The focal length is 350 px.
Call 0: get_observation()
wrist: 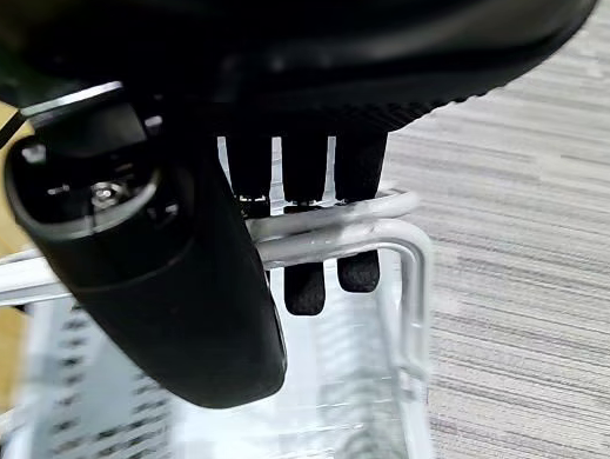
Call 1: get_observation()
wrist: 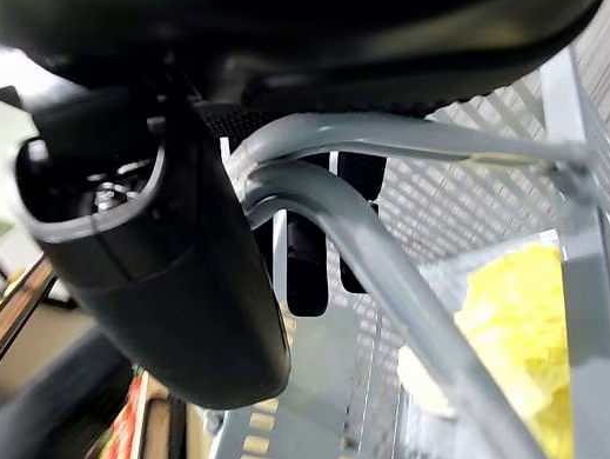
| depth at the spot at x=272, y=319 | 0.08 m. |
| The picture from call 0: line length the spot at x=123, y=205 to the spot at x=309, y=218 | 0.05 m. |
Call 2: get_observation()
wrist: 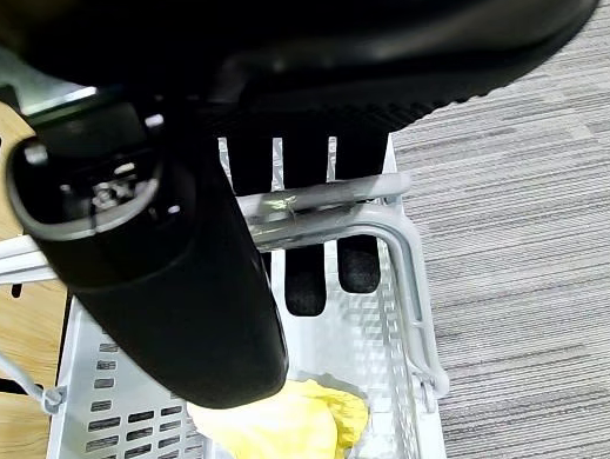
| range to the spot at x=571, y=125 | 0.81 m. |
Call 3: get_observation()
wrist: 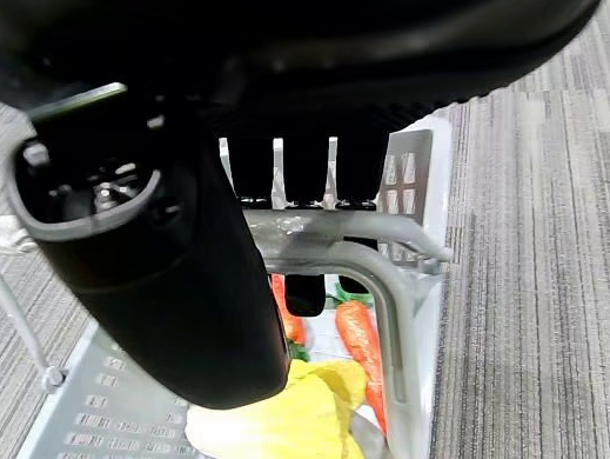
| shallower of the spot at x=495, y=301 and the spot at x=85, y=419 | The spot at x=85, y=419. |
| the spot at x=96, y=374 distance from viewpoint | 0.26 m. |
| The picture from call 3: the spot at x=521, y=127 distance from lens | 0.85 m. |
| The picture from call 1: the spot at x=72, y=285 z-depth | 0.06 m. |
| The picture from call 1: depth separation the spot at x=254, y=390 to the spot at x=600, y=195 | 0.08 m. |
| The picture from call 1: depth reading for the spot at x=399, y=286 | 0.09 m. |
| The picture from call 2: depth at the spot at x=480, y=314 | 0.62 m. |
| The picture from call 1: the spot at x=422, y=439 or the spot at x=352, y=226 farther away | The spot at x=422, y=439. |
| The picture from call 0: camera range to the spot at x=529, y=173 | 0.94 m. |
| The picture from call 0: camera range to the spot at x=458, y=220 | 0.85 m. |
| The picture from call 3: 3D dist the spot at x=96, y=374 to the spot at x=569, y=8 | 0.31 m. |
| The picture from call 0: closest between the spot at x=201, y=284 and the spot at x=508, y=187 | The spot at x=201, y=284. |
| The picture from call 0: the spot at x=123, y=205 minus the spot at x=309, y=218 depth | -0.04 m. |
